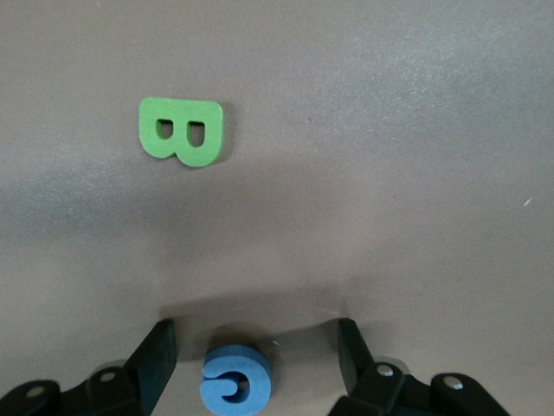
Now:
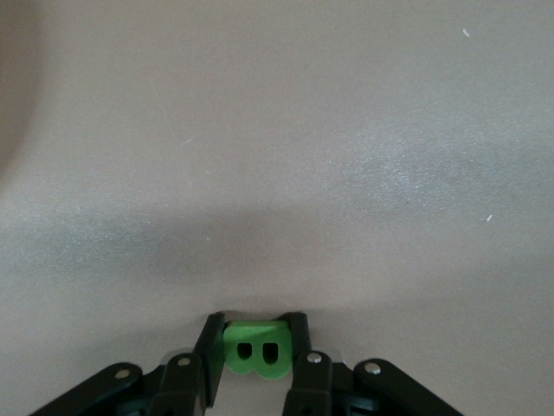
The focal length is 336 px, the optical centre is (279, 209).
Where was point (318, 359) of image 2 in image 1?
on the gripper
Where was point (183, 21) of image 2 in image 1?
out of view
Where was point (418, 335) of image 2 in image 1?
[366, 104]
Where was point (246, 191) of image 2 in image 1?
out of view
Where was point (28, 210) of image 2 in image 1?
out of view
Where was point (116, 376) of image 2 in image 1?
on the gripper
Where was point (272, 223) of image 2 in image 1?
out of view
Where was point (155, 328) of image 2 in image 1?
[54, 125]
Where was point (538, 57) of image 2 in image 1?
out of view
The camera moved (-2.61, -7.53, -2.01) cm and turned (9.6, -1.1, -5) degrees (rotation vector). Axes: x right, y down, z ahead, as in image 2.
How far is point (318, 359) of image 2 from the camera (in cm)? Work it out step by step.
In image 1: it moves with the camera, so can't triangulate
Depth: about 11.4 cm
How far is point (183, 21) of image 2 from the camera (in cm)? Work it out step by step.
In image 1: out of view, so can't triangulate
Depth: about 16.0 cm
